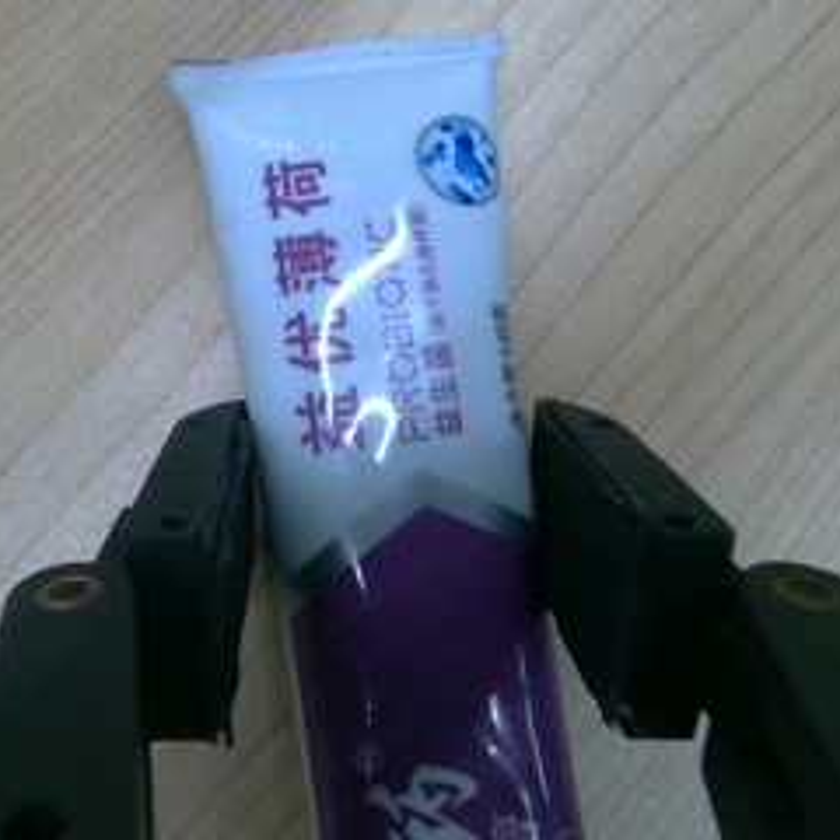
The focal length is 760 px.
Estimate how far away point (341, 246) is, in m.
0.094
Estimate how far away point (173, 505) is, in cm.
7.2
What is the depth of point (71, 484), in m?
0.111
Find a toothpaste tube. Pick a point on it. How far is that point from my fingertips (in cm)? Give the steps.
Where the fingertips would meet: pixel (380, 470), depth ≈ 11.4 cm
Toothpaste tube: pixel (344, 131), depth ≈ 9.6 cm
Forward = object depth - fingertip depth = 9.6 - 11.4 = -1.8 cm
Right of the fingertips ≈ -0.6 cm
Down from the fingertips ≈ -4.4 cm
Total distance = √(forward² + right² + down²) = √((-1.8)² + (-0.6)² + (-4.4)²) = 4.8 cm
